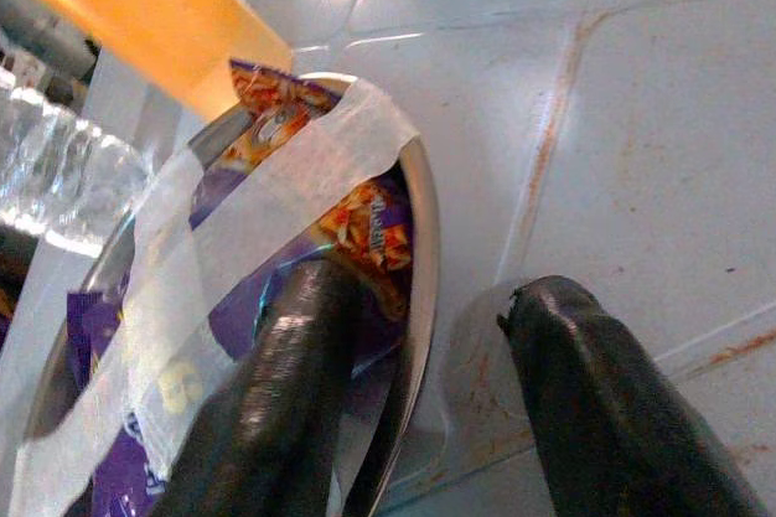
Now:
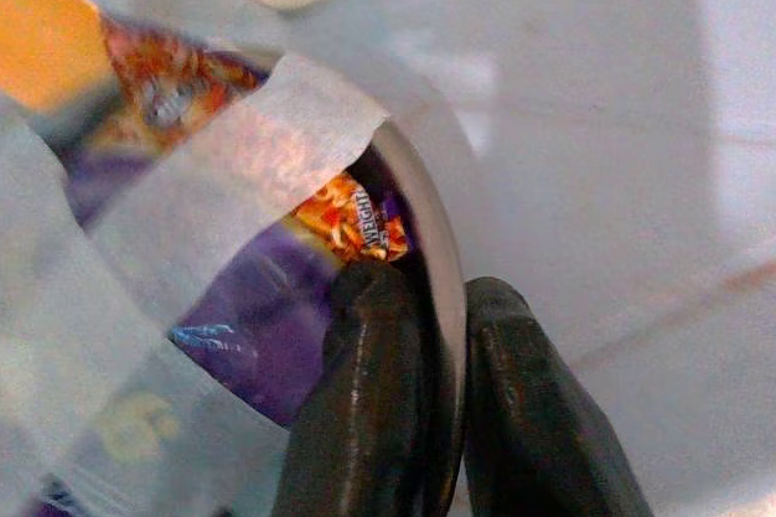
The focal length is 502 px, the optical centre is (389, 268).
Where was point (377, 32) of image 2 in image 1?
out of view
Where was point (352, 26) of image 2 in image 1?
out of view
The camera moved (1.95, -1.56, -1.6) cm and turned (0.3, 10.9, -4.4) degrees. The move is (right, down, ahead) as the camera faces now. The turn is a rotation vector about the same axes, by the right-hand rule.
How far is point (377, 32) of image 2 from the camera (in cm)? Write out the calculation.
Same point in image 1: out of view, so can't triangulate
Estimated depth ≈ 15.5 cm
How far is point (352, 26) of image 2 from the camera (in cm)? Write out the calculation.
Same point in image 1: out of view, so can't triangulate
Estimated depth ≈ 15.9 cm
